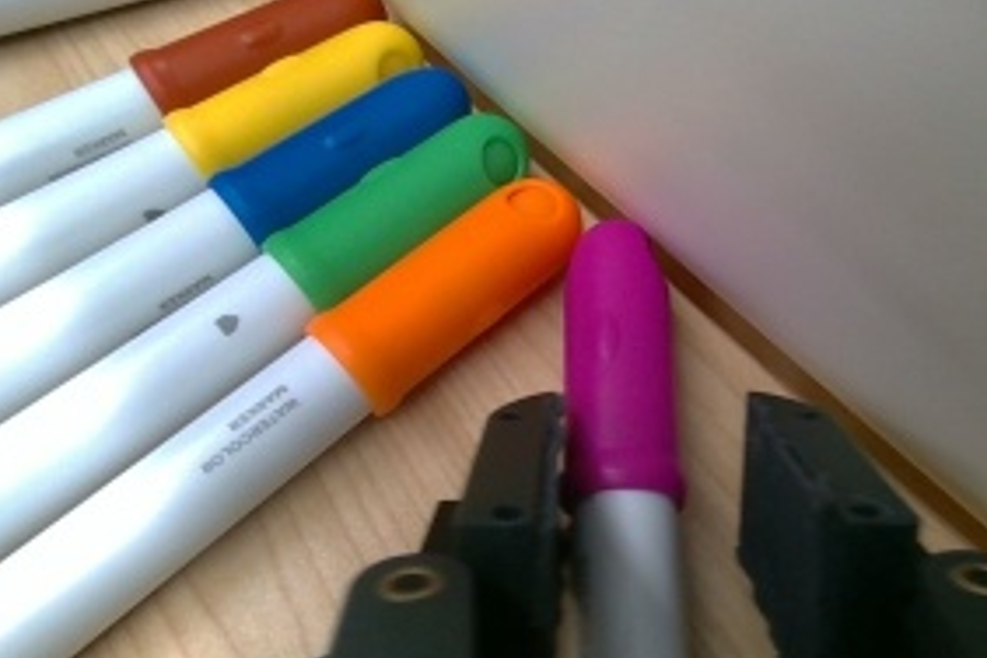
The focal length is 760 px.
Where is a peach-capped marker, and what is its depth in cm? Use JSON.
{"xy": [57, 589], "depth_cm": 9.4}
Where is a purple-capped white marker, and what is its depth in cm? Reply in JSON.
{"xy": [624, 481], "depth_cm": 8.8}
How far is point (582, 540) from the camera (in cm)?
8.7
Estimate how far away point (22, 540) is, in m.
0.10
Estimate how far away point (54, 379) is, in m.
0.11
